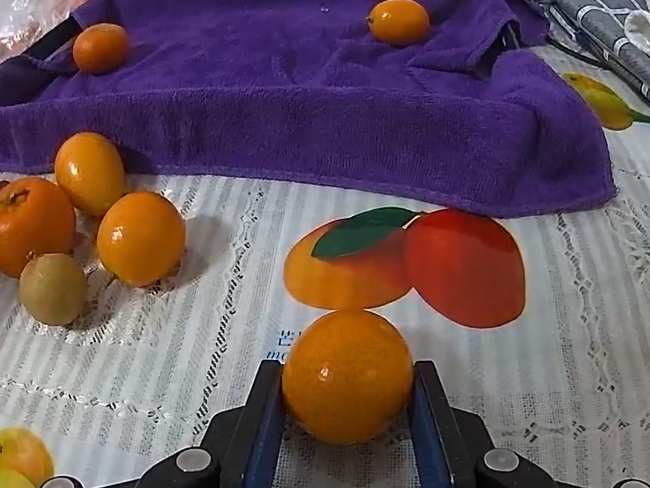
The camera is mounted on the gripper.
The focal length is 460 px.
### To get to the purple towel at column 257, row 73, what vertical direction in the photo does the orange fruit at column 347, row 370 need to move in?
Up

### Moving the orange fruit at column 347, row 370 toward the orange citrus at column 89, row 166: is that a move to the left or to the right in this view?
Left

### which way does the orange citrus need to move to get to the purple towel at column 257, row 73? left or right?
Right

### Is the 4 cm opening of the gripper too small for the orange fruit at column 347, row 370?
No

